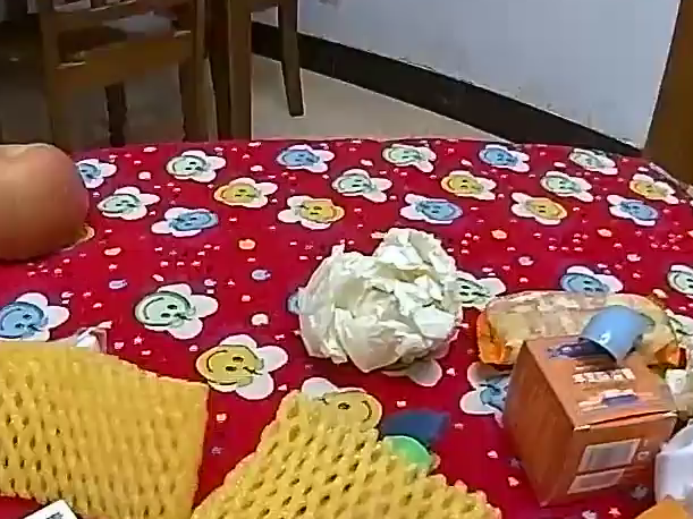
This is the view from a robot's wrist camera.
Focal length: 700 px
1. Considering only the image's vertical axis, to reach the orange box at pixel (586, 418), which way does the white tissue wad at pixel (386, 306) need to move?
down
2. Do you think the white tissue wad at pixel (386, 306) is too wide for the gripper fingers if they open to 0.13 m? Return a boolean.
false
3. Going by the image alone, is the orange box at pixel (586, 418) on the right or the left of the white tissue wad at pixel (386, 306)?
right
